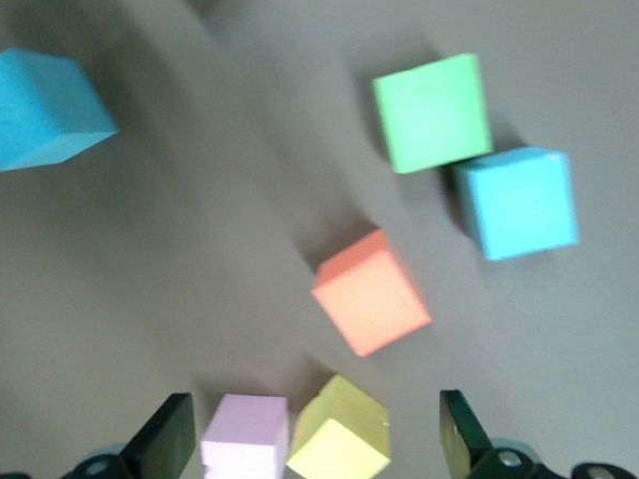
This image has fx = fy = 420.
Input: vertical offset of the pink block at 245,441 from the tool axis in the gripper's own frame?
Output: down: 0.115 metres
Input: Is the target, the green block at 433,111, left or right of where the fingers are?
Output: right
Input: What left-right shift would put the TCP in line with the pink block at 245,441?
Output: left: 0.066 metres
Input: The orange block at 365,291 — left of the gripper or not? Write 1 for yes and 0 for no.
Output: 0
Input: In gripper-forward terms, how far away is the blue block at 53,117 from the tips?
Output: approximately 0.126 metres
Input: Should the hand be moved left or right to match up with the blue block at 53,117?
Output: left
Input: How far forward, along the gripper's axis, is the green block at 433,111 from the tips of the jaws?
Output: approximately 0.110 metres
